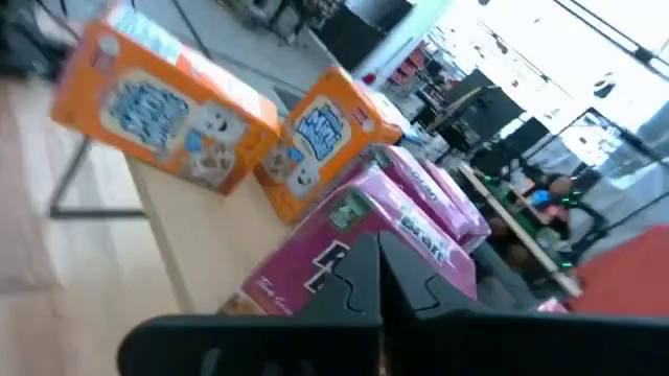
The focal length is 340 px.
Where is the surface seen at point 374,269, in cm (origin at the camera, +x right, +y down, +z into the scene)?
(0.8, 1.8, 7.8)

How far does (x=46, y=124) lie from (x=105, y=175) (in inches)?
3.34

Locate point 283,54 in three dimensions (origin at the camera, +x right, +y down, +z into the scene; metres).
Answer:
(-0.688, -1.717, 4.300)

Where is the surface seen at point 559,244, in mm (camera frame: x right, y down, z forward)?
(1679, 418, 2542)

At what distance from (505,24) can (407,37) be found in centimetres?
105.4

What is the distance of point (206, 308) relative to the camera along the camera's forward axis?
19.3cm

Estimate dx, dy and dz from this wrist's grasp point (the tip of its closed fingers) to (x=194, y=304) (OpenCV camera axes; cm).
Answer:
(-9.2, 4.7, 8.2)

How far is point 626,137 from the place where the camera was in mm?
2989

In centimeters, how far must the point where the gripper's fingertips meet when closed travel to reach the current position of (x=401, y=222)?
3.8

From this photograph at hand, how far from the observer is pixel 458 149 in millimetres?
3244

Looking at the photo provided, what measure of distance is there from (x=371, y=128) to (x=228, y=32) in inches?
151.84

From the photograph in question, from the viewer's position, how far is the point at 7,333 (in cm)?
24.0

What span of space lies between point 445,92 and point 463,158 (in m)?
0.71

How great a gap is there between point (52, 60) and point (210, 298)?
0.42 m

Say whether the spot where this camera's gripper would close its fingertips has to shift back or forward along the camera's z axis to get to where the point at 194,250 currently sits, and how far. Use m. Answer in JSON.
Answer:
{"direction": "forward", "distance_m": 0.107}

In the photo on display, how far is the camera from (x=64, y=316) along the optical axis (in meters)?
0.27

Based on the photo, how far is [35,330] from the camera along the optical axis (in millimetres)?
251

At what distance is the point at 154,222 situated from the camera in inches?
8.54

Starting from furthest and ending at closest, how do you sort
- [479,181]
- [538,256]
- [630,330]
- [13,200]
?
[479,181]
[538,256]
[13,200]
[630,330]

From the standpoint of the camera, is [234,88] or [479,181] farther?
[479,181]

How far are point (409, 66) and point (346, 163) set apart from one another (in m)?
4.13

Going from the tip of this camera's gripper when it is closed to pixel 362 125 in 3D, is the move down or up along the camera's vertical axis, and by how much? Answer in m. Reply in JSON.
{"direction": "up", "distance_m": 0.069}

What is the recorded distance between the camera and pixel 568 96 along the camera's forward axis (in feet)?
10.61

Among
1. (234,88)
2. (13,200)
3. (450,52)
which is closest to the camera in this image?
(234,88)

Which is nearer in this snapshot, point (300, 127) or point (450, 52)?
point (300, 127)

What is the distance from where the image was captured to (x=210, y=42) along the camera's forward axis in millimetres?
3042

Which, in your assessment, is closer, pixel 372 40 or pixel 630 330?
pixel 630 330
